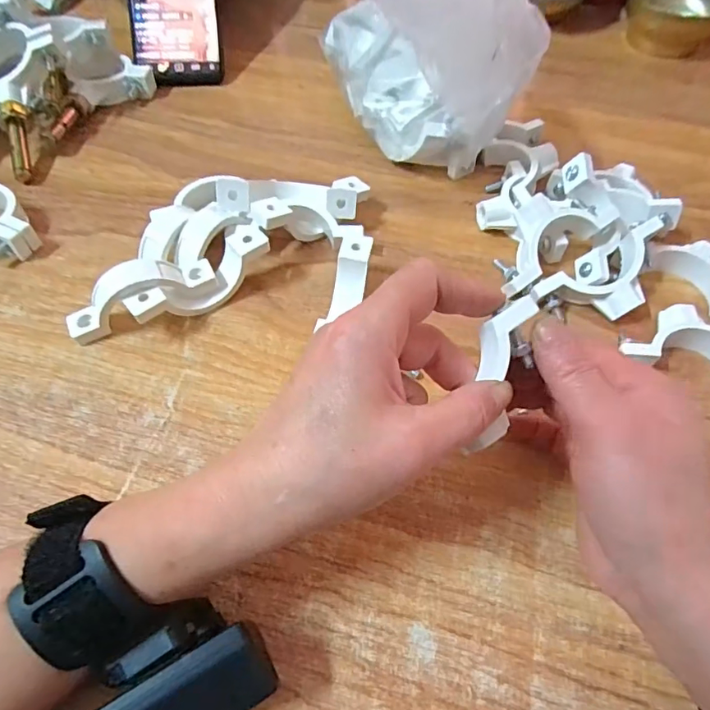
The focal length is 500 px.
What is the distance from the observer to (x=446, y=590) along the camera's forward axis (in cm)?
22.1

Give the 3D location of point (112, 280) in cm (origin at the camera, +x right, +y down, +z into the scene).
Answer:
(-14.1, -4.0, 29.7)

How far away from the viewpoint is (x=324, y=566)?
22.6cm

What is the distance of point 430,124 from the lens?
0.37m

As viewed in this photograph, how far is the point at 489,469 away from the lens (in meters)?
0.26

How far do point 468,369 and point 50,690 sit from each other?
19.9 cm

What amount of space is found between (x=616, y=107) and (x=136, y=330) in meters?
0.45

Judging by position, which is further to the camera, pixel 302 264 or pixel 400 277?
pixel 302 264

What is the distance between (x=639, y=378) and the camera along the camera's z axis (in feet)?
0.64

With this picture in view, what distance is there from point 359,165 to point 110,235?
193mm

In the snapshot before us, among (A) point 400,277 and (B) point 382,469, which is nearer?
(B) point 382,469

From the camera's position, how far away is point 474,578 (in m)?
0.23

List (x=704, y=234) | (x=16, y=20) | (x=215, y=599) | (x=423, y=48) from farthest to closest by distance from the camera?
(x=16, y=20) → (x=704, y=234) → (x=423, y=48) → (x=215, y=599)

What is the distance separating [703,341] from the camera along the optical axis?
30.0 cm

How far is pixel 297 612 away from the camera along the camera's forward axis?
0.699 ft

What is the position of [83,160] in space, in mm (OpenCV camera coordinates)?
(-211, -145, 408)

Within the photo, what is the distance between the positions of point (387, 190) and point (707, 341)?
234mm

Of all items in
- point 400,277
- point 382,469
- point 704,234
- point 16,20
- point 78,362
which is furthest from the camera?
point 16,20

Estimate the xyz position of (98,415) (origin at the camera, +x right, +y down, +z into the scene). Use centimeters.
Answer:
(-14.1, 3.5, 27.1)

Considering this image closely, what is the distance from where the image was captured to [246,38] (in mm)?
521

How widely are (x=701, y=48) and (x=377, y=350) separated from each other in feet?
1.88

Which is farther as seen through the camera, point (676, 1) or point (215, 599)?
point (676, 1)

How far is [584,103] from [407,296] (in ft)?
1.32
